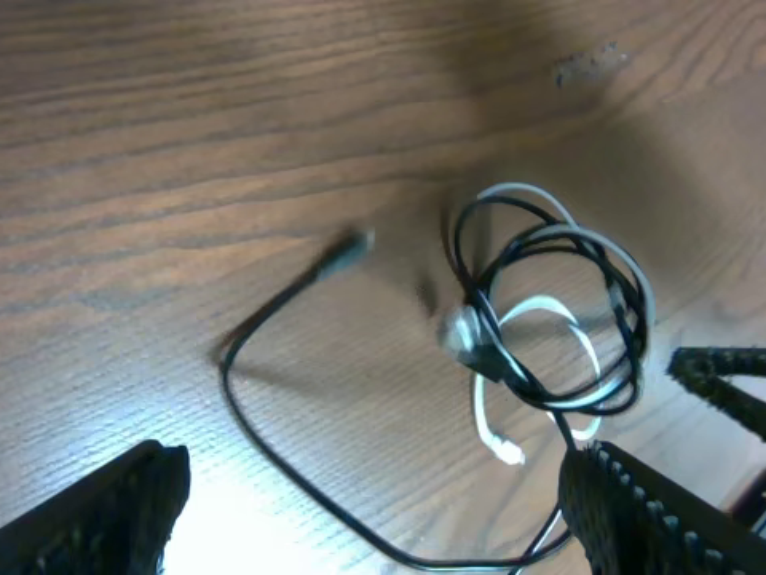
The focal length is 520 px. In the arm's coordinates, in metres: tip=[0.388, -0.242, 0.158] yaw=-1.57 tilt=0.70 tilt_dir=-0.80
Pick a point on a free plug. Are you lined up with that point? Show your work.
Free plug: at (350, 245)
Spot straight below the gripper: (190, 362)
Gap right in the image ~ 0.080 m
Gap up in the image ~ 0.057 m
Image right, in the arm's axes = (cos(yaw), sin(yaw)) = (cos(-1.57), sin(-1.57)) = (0.001, -1.000)
Image up, in the arm's axes = (-sin(yaw), cos(yaw)) = (1.000, 0.001)
Move = gap right * image right + gap up * image up = 0.080 * (0.001, -1.000) + 0.057 * (1.000, 0.001) = (0.057, -0.080) m
Target = tip + move = (0.388, -0.242) + (0.057, -0.080) = (0.445, -0.322) m
Length of the move = sqrt(0.057**2 + (-0.080)**2) = 0.098 m
Lined up (within 0.02 m)? 0.098 >= 0.02, so no
